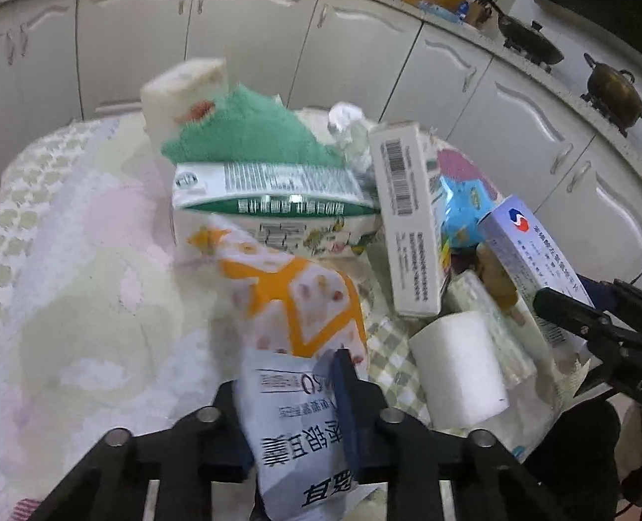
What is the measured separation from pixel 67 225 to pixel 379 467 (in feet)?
0.738

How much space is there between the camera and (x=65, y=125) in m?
0.770

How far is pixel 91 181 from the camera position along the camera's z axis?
0.606 feet

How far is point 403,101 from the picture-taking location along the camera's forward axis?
1.218 metres

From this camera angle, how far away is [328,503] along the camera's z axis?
0.081 metres

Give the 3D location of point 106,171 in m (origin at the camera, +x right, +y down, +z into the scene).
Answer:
(-0.170, -0.077, 0.196)

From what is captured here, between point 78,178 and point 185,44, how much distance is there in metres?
1.072

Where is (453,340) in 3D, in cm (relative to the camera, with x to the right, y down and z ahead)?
(6.7, 3.9, 14.1)

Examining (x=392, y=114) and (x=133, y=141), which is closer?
(x=133, y=141)

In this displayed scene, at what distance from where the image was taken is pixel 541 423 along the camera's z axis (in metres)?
0.169

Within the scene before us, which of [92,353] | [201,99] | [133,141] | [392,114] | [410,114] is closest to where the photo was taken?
[92,353]

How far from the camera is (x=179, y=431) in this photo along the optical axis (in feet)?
0.217

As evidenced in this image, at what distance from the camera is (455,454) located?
0.064m

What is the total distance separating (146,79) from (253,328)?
130.7 centimetres

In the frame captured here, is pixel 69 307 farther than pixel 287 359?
Yes

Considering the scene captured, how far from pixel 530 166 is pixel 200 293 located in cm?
91.0

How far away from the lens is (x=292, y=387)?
3.70 inches

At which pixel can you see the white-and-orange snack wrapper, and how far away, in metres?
(298,359), 0.104 metres
